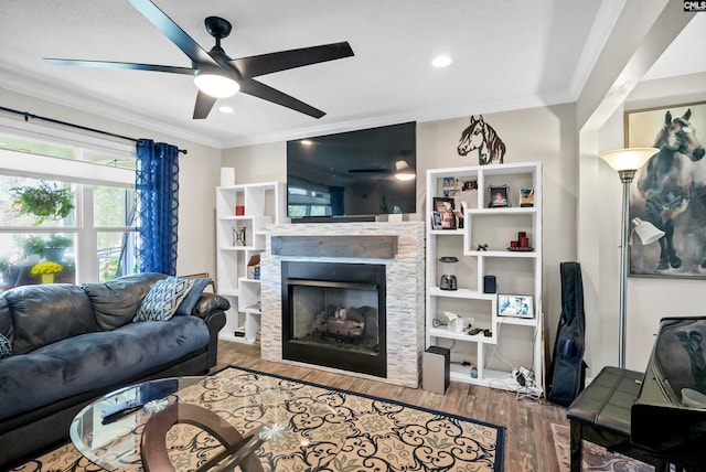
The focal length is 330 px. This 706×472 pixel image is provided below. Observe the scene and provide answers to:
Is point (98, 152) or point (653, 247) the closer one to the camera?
point (653, 247)

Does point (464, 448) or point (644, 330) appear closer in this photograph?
point (464, 448)

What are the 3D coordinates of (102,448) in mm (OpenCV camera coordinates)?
(-1171, 991, 1561)

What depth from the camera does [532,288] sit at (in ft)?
9.82

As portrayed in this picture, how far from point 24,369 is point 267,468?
1.67m

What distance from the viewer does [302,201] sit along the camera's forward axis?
145 inches

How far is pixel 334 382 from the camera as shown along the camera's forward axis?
2.98 m

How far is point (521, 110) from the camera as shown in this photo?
3.04 meters

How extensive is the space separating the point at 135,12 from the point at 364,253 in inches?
88.3

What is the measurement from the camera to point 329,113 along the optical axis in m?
3.41

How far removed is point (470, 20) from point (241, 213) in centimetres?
331

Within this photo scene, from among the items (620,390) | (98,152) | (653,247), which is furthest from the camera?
(98,152)

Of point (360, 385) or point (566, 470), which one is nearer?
point (566, 470)

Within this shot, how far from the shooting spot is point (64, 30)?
1985 millimetres

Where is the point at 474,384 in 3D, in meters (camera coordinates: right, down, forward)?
(1.07, 1.30, 2.94)

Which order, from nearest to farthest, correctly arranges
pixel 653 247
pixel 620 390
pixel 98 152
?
1. pixel 620 390
2. pixel 653 247
3. pixel 98 152

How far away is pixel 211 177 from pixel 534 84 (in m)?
3.79

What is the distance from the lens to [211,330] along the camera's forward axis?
318cm

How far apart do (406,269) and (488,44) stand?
1.78 metres

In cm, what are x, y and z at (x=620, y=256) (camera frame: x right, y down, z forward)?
(212, 16, 265)

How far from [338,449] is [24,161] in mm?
3272

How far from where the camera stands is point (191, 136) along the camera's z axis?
13.5 feet

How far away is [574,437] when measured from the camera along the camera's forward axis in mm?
1595
